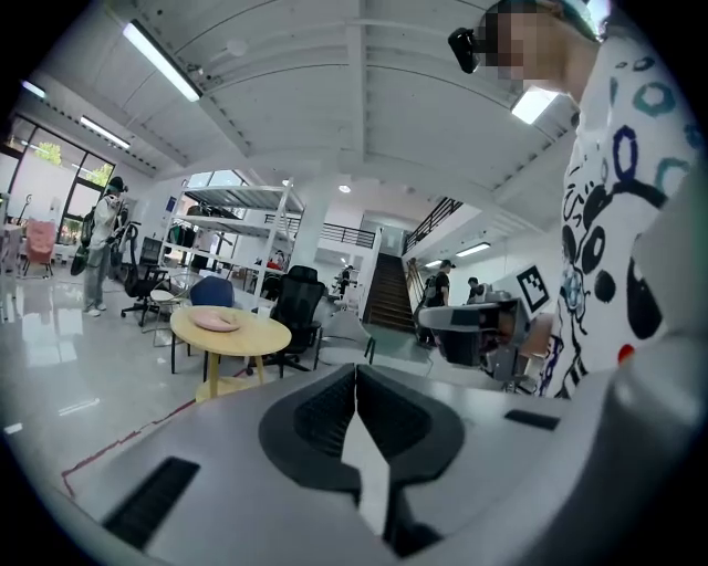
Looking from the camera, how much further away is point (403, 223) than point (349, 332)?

Around 4.61 meters.

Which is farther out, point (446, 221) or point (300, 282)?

Point (446, 221).

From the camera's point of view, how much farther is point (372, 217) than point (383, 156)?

Around 4.36 meters.

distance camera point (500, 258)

Around 2.95 meters.

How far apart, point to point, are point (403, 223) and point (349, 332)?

Around 5.78 meters.

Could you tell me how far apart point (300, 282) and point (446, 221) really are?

Around 3.49 meters.

